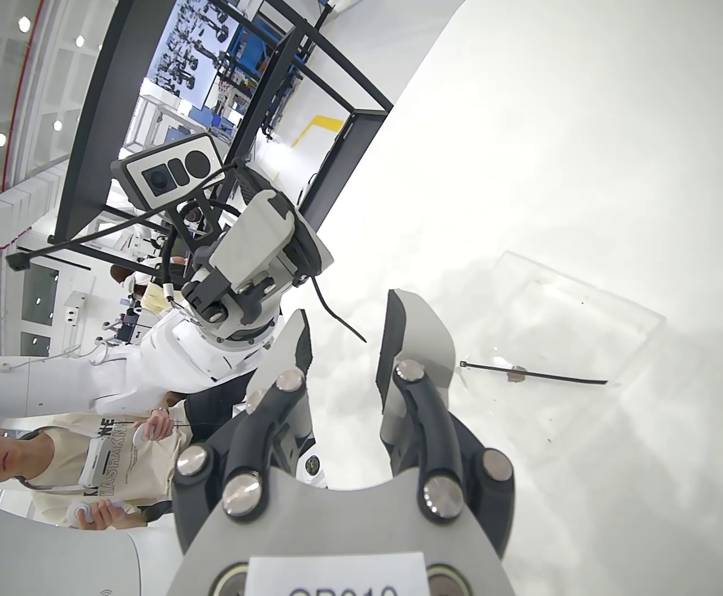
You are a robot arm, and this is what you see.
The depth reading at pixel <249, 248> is 4.9 in.
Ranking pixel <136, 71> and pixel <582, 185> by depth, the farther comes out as pixel <136, 71>.
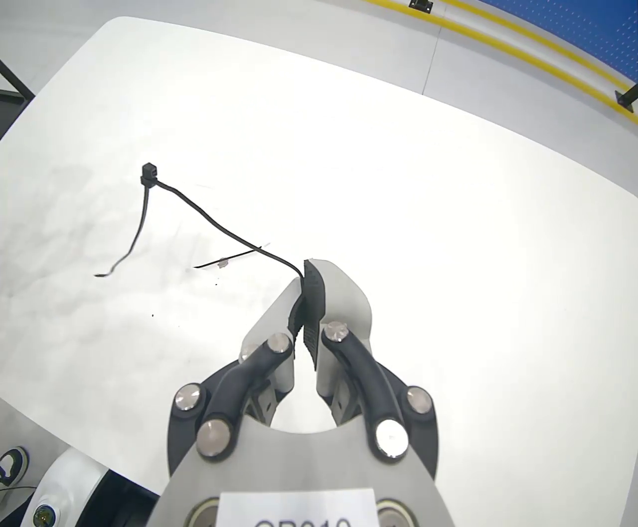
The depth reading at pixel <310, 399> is 9.7 in.
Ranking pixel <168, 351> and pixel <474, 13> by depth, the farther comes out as pixel <474, 13>.
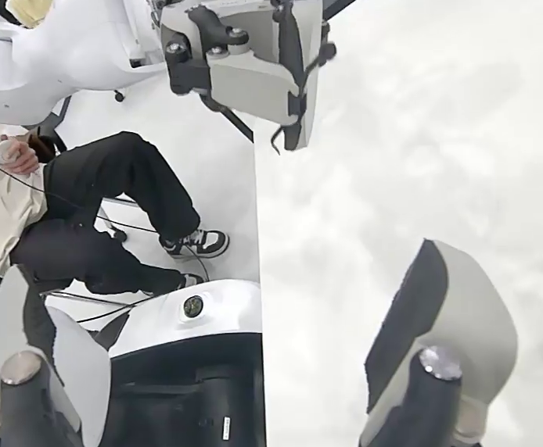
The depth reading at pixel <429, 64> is 14.0 in.
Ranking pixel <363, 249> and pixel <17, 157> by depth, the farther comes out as pixel <17, 157>.
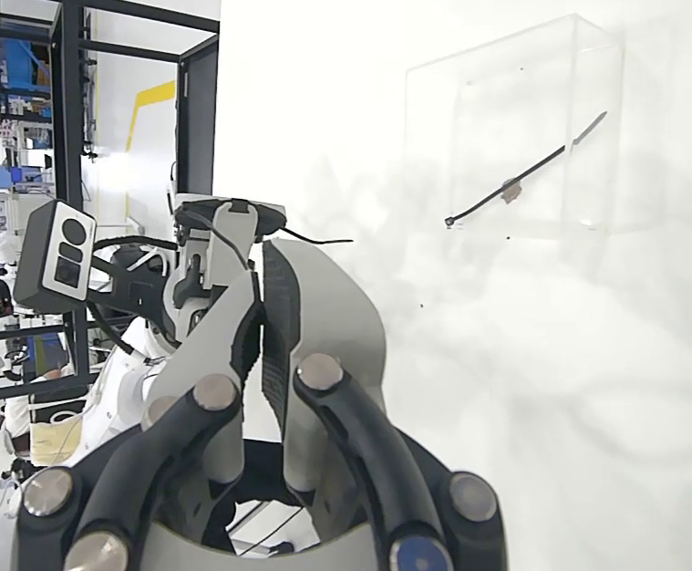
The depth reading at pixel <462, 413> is 12.0 in.
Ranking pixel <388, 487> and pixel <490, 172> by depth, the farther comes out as pixel <490, 172>.
